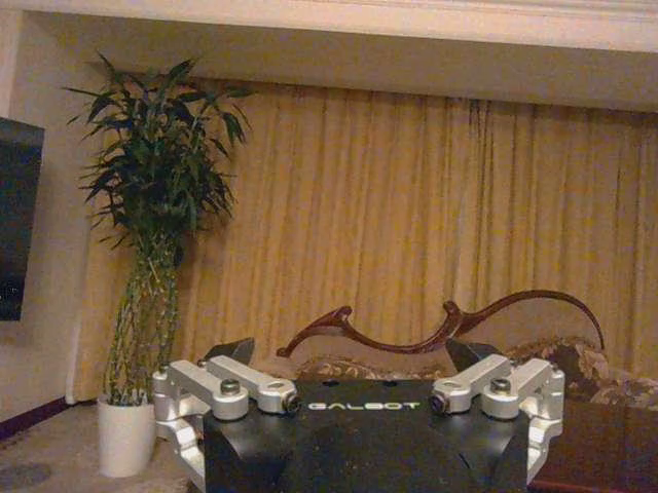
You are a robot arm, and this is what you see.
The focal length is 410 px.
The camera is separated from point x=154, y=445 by 200.3 cm.
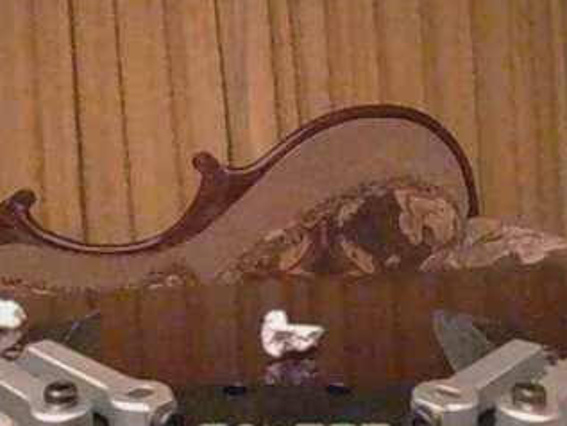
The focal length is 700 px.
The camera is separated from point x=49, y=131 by 254.1 cm.
